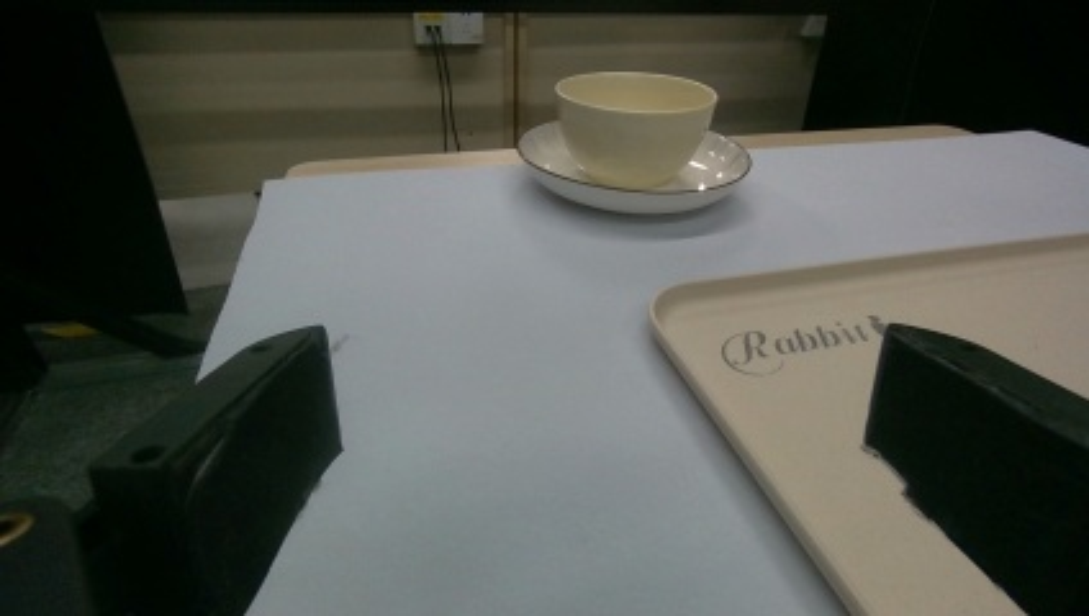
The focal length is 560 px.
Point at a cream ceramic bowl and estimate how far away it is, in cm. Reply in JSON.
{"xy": [633, 114], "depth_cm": 36.2}
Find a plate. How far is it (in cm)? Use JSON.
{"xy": [720, 162], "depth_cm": 43.8}
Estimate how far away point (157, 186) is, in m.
1.352
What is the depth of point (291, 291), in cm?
30.5
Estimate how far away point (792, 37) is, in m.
1.666
